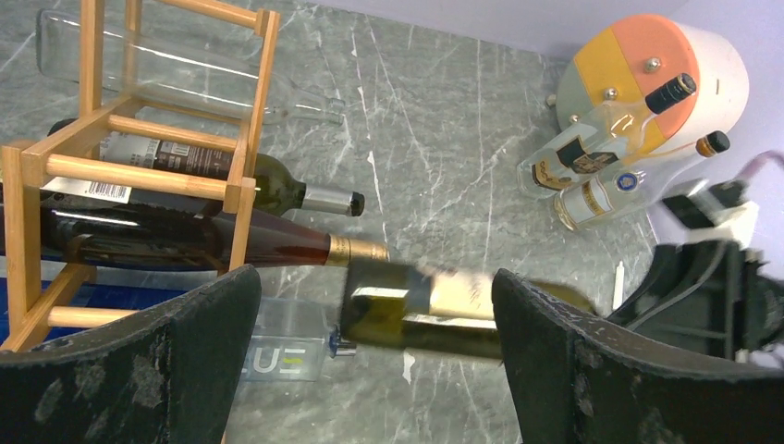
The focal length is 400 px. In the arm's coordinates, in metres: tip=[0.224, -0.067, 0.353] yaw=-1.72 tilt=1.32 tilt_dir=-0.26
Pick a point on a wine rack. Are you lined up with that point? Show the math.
Wine rack: at (61, 156)
Where the gripper would land if lowered vertically: (273, 341)
Error right in the picture: about -0.149 m
Error up in the picture: about 0.081 m
Picture right, in the arm's axes = (cos(yaw), sin(yaw)) = (cos(-1.72), sin(-1.72)) = (-0.149, -0.989)
Picture up, in the arm's axes = (-sin(yaw), cos(yaw)) = (0.989, -0.149)
Move = error right * picture right + error up * picture up = -0.149 * (-0.149, -0.989) + 0.081 * (0.989, -0.149) = (0.102, 0.135) m
Goal = tip + move = (0.224, -0.067) + (0.102, 0.135) = (0.326, 0.068) m
Length of the move = sqrt(0.102^2 + 0.135^2) = 0.169 m
Lined up (within 0.02 m)? 0.169 >= 0.02, so no
